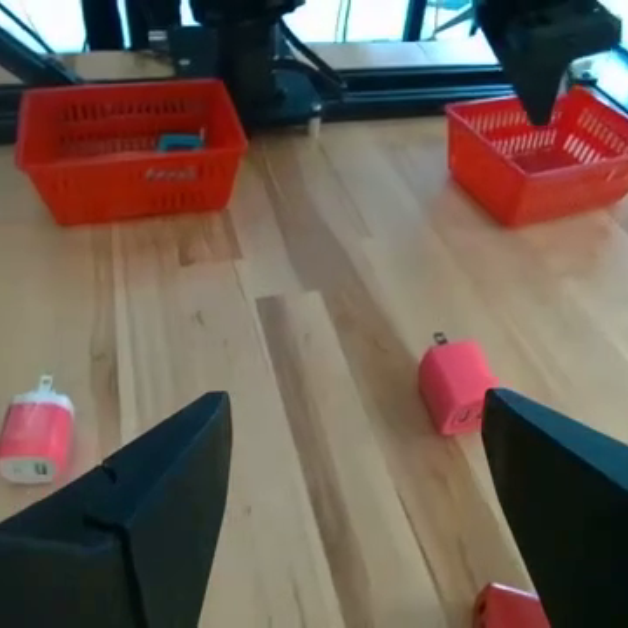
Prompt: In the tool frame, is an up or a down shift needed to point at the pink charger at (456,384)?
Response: down

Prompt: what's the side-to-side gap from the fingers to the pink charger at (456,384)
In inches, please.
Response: right by 2.5

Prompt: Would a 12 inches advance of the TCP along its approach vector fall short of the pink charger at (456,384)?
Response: No.

